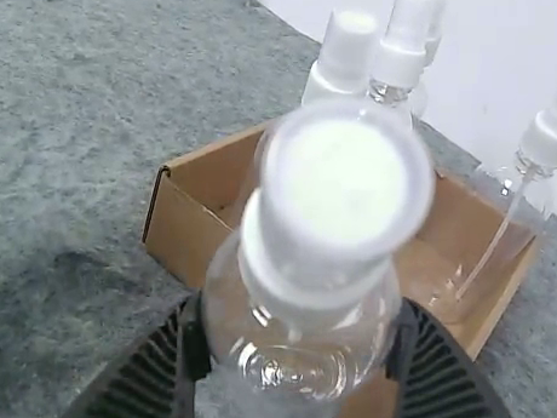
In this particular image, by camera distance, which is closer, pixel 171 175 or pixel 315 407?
pixel 315 407

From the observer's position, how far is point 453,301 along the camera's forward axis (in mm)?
305

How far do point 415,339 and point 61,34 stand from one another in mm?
364

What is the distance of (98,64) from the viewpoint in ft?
1.24

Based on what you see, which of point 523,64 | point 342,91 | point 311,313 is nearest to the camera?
point 311,313

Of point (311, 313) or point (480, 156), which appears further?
point (480, 156)

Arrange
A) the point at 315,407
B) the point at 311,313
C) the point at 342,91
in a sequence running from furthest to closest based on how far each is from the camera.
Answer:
the point at 342,91 > the point at 315,407 > the point at 311,313

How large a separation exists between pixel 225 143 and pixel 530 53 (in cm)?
27.4

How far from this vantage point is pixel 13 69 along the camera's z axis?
342 millimetres

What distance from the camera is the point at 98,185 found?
0.948ft

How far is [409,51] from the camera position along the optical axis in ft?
0.77

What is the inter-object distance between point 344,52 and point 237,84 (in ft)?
0.83

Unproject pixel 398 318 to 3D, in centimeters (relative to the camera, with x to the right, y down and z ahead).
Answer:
(2.6, 2.4, 11.7)

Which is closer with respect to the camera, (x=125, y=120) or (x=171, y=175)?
(x=171, y=175)

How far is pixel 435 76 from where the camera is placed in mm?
468

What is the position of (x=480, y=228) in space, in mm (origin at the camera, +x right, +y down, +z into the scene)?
(116, 11, 309)

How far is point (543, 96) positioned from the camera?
415 mm

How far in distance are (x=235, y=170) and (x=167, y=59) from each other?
160 millimetres

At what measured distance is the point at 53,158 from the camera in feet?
0.97

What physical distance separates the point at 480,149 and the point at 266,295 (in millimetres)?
413

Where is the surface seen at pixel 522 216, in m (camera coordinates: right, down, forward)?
(0.121, 0.004, 0.264)

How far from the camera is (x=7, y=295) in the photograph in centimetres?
23.0
